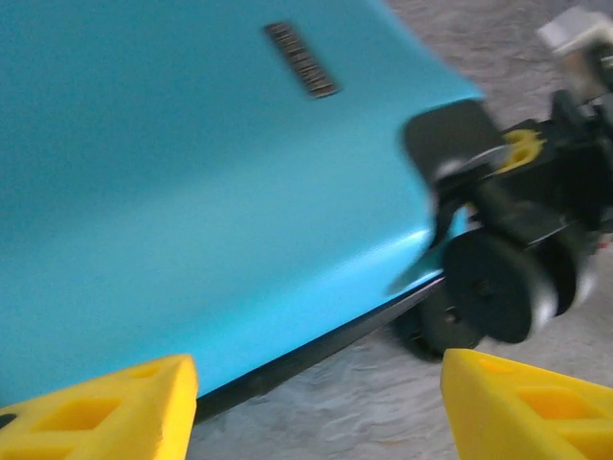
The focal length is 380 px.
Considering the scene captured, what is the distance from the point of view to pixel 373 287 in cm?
16.8

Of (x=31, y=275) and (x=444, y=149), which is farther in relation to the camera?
(x=444, y=149)

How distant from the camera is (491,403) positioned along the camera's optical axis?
0.223 ft

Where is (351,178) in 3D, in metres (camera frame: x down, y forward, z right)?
(-0.021, 0.149, 0.016)

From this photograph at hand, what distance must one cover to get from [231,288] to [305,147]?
0.064 metres

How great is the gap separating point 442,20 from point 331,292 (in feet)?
1.886

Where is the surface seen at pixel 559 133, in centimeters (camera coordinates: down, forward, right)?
(-6.2, 23.8, 15.9)

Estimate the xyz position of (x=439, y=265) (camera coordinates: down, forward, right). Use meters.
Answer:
(0.018, 0.193, 0.066)

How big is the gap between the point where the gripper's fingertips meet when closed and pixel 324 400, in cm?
23.1

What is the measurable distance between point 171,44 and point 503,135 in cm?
15.9

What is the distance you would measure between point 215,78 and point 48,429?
0.470 feet

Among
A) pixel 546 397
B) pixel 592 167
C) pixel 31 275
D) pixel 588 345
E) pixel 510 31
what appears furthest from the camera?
pixel 510 31

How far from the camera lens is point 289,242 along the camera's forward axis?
136 mm

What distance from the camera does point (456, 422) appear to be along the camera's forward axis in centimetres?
8.5

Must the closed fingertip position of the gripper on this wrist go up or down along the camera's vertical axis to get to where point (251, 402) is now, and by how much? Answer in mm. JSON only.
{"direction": "down", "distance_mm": 99}

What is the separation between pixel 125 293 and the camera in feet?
0.392

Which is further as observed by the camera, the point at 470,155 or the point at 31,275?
the point at 470,155

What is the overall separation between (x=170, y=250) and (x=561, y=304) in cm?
17.0

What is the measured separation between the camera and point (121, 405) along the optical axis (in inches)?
2.59

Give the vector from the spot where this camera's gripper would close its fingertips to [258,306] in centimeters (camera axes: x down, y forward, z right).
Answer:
(-0.9, 3.6, -2.0)

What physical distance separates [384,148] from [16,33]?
0.555 ft

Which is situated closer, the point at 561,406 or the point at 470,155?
the point at 561,406

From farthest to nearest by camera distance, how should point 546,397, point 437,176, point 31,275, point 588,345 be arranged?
point 588,345
point 437,176
point 31,275
point 546,397

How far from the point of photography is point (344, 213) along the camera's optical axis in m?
0.143

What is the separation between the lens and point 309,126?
0.157 metres

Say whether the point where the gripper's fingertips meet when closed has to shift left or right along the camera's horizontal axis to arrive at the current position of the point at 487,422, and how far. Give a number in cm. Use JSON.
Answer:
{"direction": "right", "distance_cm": 3.2}

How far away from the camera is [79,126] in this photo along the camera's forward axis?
0.145 metres
